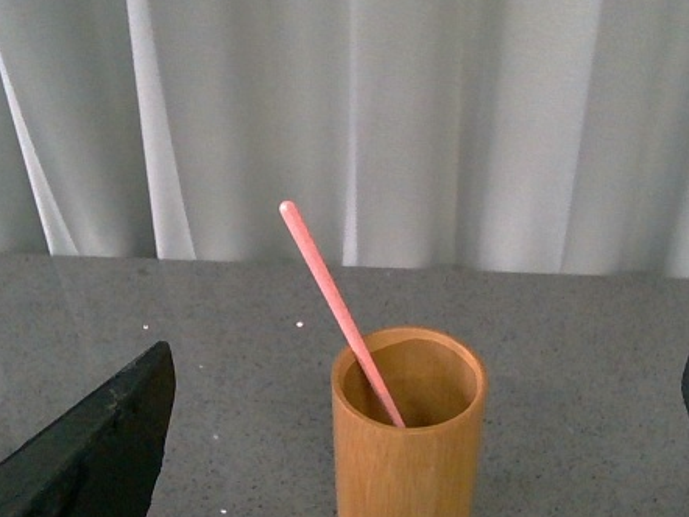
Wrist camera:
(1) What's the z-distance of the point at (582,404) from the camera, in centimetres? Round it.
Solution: ~48 cm.
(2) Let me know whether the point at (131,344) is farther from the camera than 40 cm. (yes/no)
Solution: Yes.
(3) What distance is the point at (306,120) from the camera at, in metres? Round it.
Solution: ~0.59 m.
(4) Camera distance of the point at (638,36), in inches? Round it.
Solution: ~20 in.
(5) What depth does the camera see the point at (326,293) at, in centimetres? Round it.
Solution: ~33 cm.
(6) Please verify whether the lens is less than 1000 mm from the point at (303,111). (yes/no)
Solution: Yes.
